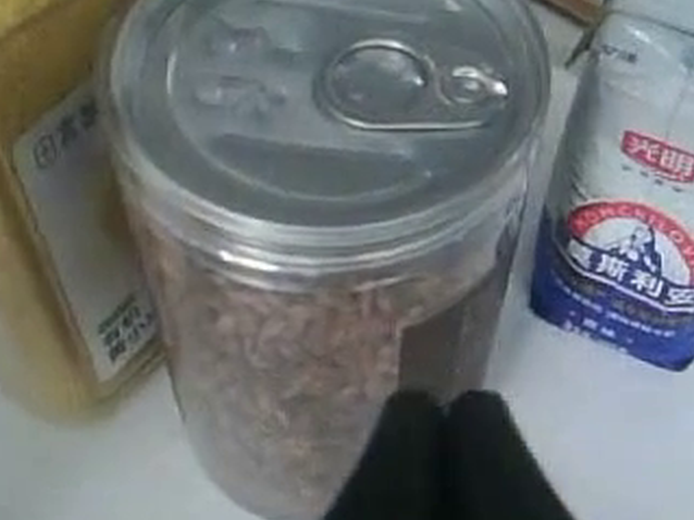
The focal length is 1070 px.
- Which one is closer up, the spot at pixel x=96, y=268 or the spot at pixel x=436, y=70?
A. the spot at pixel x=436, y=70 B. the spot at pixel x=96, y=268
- A
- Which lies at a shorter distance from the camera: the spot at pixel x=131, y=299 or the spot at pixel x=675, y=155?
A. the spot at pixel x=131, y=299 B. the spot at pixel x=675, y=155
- B
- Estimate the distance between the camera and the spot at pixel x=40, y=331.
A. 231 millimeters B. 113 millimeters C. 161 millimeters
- A
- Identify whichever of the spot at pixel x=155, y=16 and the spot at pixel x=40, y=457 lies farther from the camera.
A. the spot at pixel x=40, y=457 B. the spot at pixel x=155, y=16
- A
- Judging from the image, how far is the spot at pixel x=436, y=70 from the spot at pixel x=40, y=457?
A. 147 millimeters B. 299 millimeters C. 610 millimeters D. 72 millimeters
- A
